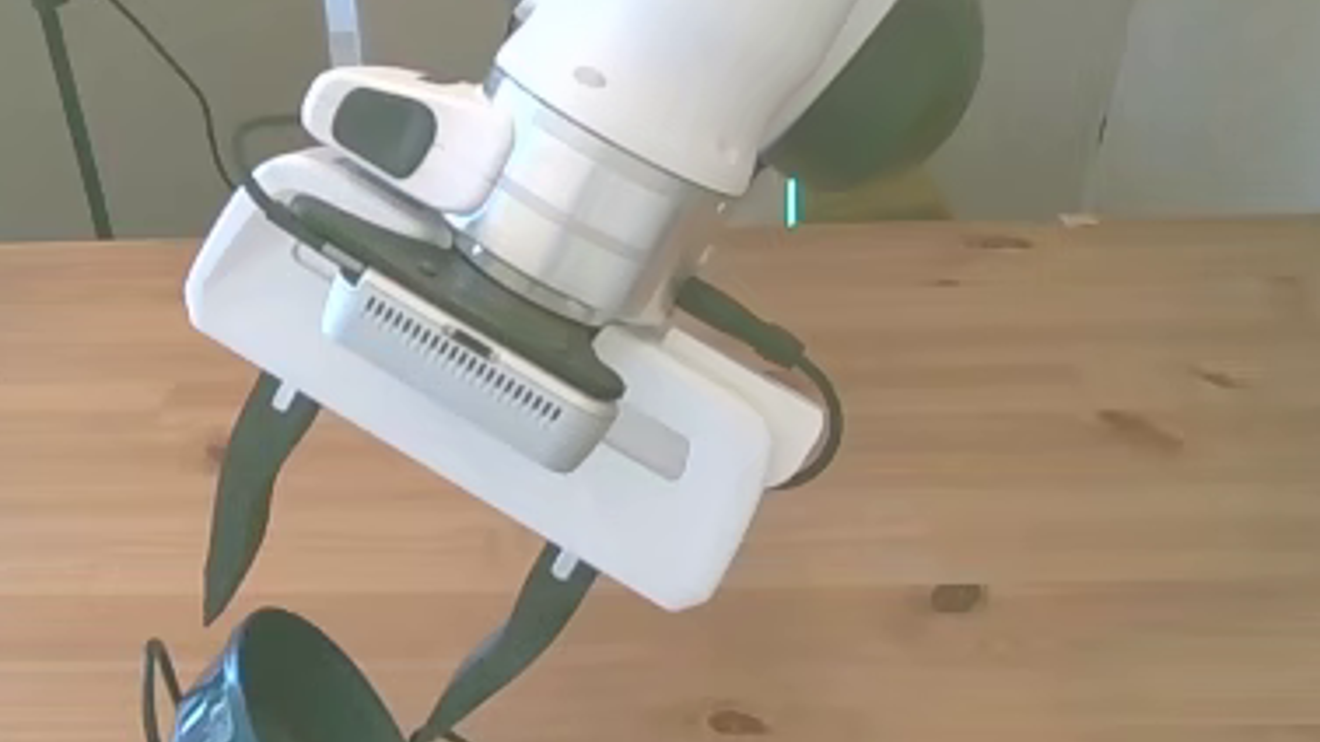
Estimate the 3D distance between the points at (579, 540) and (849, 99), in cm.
17.7
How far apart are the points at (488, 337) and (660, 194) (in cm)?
7.8
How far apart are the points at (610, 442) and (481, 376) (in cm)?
4.6
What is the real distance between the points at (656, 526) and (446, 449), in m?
0.071
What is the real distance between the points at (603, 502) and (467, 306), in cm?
7.6
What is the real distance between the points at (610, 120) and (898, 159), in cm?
15.1
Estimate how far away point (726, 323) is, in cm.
42.7
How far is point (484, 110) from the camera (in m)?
0.407
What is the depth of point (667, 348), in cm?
42.3
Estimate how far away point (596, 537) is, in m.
0.437
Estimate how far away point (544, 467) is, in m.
0.437
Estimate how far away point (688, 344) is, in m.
0.432
